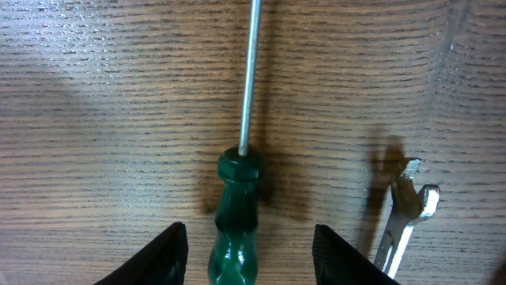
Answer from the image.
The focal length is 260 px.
Relative distance to fingertips: is the green screwdriver at (236, 226) or the small wrench at (405, 213) closer?
The green screwdriver.
